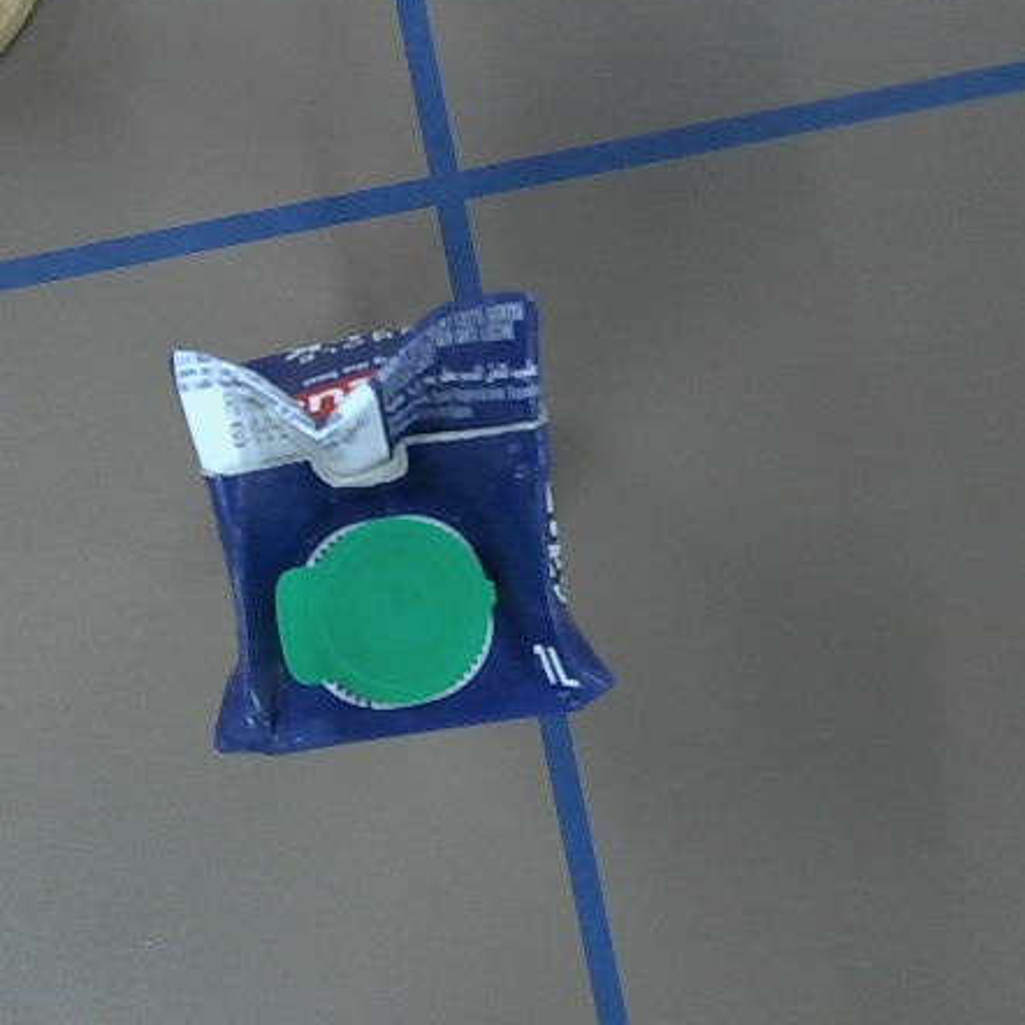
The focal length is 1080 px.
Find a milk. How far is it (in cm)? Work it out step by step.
Pixel: (397, 550)
Endpoints: (227, 558), (551, 499)
Size in the image = √((551 − 227)² + (558 − 499)²) = 329 px
Actual size ≈ 5.4 cm
Depth = focal length × actual size ÷ size in the image = 1080 × 5.4 ÷ 329 = 17.7 cm
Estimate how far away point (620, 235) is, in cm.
37.1
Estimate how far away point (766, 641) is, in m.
0.373
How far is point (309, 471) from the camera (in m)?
0.178
